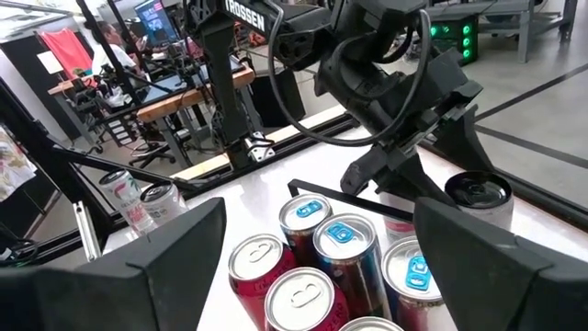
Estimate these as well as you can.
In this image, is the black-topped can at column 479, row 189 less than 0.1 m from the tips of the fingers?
no

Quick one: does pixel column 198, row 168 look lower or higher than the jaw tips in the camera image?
In the camera image, pixel column 198, row 168 appears higher than the jaw tips.

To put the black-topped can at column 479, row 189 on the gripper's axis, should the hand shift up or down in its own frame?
Shift down.

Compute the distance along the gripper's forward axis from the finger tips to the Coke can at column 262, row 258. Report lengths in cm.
Around 12.6 cm to go.

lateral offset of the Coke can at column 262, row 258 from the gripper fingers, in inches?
Close to 1.5 in left.

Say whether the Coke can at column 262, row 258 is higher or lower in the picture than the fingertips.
In the picture, the Coke can at column 262, row 258 appears lower than the fingertips.

